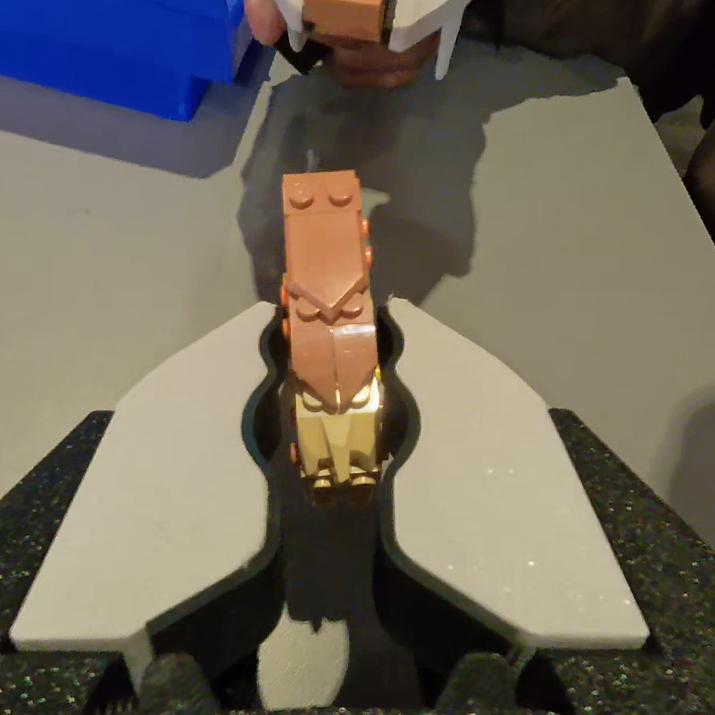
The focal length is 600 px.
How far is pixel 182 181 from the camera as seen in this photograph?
9.26 inches

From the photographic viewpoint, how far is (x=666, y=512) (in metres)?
0.08

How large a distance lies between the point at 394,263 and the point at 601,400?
0.302ft

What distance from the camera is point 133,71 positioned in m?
0.23

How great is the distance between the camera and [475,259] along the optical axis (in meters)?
0.25

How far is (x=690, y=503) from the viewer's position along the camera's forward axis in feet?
0.68

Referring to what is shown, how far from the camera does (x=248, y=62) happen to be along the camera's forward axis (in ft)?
0.94

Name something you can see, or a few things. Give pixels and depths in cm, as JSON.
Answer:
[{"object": "brick", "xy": [345, 10], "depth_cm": 12.3}]

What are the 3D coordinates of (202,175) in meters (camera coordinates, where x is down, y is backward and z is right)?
(-0.075, -0.239, -0.064)

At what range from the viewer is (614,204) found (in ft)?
0.96

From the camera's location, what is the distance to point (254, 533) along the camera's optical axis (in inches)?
2.92

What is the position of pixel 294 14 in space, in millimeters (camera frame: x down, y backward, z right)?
(-78, -133, -15)
